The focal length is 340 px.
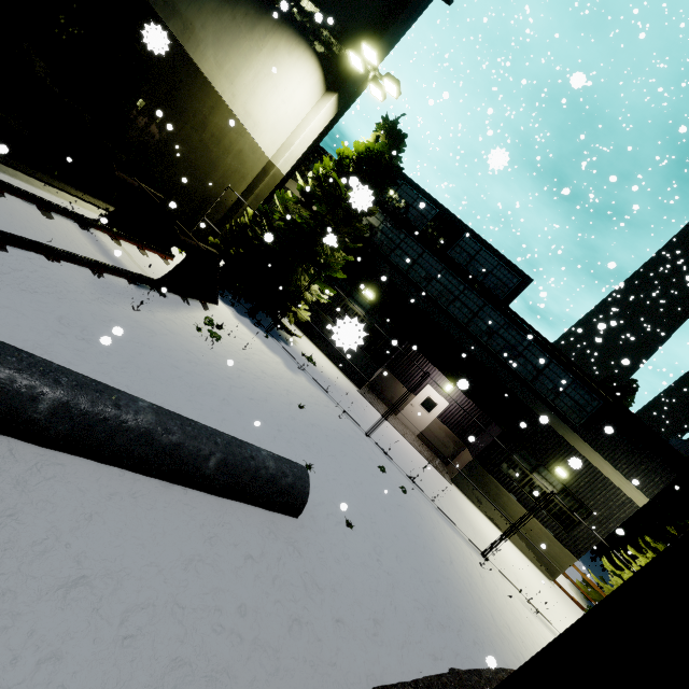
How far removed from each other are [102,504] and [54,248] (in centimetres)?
501

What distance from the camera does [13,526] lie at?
2.89m

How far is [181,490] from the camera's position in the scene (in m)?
4.45

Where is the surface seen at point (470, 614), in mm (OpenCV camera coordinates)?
(2787, 5941, 7590)

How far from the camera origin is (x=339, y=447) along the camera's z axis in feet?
31.4

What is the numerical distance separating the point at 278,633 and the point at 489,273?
19.1 m

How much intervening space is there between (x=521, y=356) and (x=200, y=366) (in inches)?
558

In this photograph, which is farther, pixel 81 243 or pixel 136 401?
pixel 81 243

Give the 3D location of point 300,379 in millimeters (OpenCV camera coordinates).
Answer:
(-1493, 1198, 11797)

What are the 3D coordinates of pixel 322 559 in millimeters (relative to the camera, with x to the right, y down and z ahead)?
(-347, 3380, 5422)

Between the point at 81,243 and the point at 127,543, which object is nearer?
the point at 127,543

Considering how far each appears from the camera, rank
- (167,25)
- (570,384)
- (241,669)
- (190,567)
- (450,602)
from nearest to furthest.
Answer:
(241,669) < (190,567) < (450,602) < (167,25) < (570,384)

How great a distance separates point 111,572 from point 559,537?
18.1 m

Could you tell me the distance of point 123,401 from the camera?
13.8 ft

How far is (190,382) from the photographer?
259 inches

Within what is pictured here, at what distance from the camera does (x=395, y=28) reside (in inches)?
555

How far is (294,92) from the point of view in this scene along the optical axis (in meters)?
13.3

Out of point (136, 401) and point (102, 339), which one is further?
point (102, 339)

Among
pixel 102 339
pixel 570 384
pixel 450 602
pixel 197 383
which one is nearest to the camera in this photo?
pixel 102 339

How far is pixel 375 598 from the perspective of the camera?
5621 millimetres

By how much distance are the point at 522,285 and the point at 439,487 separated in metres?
11.6

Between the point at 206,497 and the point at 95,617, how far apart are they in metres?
1.85

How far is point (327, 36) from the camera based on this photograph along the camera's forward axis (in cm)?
1258
